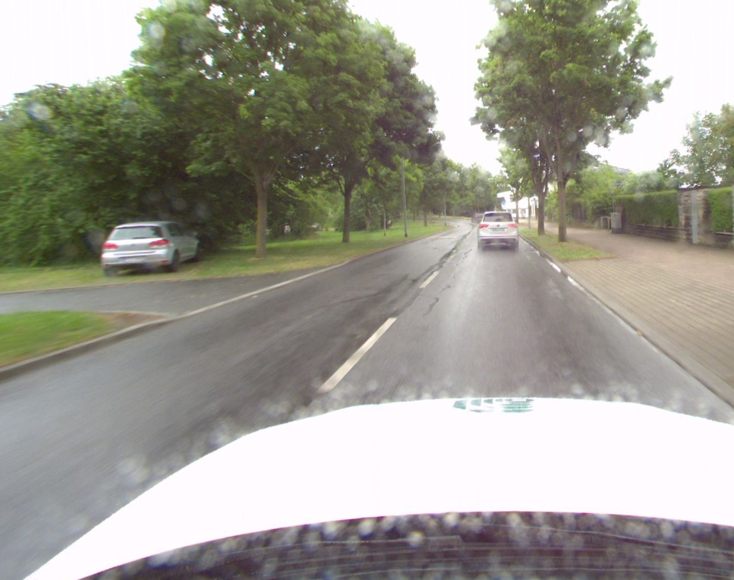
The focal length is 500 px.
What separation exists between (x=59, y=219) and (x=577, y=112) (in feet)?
62.0

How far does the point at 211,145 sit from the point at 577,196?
27.1 m

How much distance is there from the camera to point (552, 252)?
1595cm

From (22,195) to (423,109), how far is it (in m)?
16.2

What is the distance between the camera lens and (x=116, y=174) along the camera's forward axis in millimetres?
18748

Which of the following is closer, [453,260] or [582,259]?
[582,259]

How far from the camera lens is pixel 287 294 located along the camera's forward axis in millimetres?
10437

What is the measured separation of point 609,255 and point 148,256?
1309cm

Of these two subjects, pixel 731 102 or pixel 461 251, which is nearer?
pixel 461 251

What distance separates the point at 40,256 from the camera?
20445 mm

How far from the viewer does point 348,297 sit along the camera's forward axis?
31.5 feet

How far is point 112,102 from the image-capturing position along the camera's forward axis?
1901 centimetres

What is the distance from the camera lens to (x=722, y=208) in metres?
13.6

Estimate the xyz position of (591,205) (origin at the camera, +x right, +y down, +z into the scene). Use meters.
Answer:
(15.41, -5.49, 31.20)

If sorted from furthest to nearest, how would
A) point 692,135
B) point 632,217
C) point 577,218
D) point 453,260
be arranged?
point 577,218 > point 692,135 > point 632,217 > point 453,260

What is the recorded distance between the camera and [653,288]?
8.19m

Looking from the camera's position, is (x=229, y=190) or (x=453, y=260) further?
(x=229, y=190)

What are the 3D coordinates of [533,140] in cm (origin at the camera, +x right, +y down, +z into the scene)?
(894, -786, 2467)

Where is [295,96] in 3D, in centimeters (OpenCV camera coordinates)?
(-193, -540, 1427)

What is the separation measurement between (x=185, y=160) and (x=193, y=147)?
52 cm

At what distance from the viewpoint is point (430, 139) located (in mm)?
26121

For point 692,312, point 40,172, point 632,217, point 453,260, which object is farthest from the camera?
point 632,217

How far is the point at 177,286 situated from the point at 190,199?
357 inches
